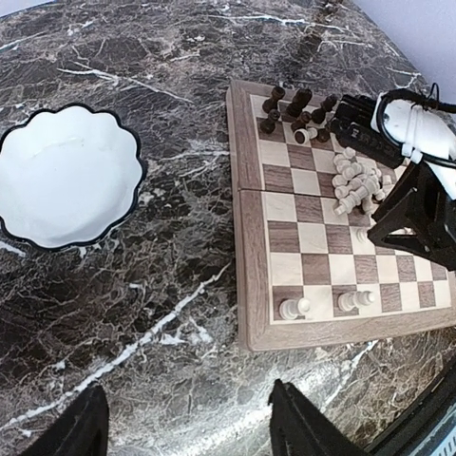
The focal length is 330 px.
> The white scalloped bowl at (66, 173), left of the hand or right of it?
left
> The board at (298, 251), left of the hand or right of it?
right
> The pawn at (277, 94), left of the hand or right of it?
right
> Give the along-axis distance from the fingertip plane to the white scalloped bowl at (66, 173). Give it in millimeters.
226
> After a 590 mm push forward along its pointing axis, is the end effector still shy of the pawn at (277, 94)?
no
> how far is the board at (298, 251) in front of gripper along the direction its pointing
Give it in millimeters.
187
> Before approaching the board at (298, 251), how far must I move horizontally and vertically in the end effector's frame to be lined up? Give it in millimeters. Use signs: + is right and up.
[102, -45]
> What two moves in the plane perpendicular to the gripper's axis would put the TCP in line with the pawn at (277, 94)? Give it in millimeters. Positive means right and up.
[94, 89]
